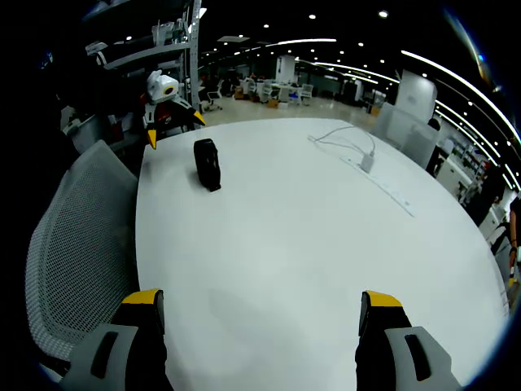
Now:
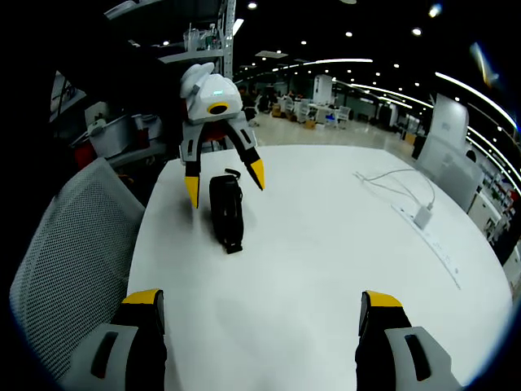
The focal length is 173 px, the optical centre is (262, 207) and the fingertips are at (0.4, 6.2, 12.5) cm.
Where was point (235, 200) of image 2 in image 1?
[213, 153]
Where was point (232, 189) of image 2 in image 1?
[210, 146]
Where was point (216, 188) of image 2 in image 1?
[198, 148]
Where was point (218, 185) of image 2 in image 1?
[199, 145]
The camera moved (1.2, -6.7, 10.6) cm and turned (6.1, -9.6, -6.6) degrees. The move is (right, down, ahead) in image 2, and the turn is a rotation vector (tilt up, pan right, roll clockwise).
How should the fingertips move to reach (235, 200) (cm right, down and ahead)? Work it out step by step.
In image 1: (213, 153)
Lens distortion: too large to triangulate
Depth ≈ 24.6 cm
Right of the camera = (x − centre x) × depth ÷ focal length = (235 − 262) × 24.6 ÷ 173 = -3.8 cm
Down from the camera = (y − centre y) × depth ÷ focal length = (200 − 207) × 24.6 ÷ 173 = -1.0 cm
Offset = (right, down, depth) − fingertips = (-3.8, -1.0, 24.6) − (0.4, 6.2, 12.5) = (-4.2, -7.2, 12.1) cm
Between the fingers? no
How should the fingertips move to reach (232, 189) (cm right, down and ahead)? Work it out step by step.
In image 1: (210, 146)
Lens distortion: too large to triangulate
Depth ≈ 24.3 cm
Right of the camera = (x − centre x) × depth ÷ focal length = (232 − 262) × 24.3 ÷ 173 = -4.2 cm
Down from the camera = (y − centre y) × depth ÷ focal length = (189 − 207) × 24.3 ÷ 173 = -2.5 cm
Offset = (right, down, depth) − fingertips = (-4.2, -2.5, 24.3) − (0.4, 6.2, 12.5) = (-4.6, -8.7, 11.8) cm
Between the fingers? no
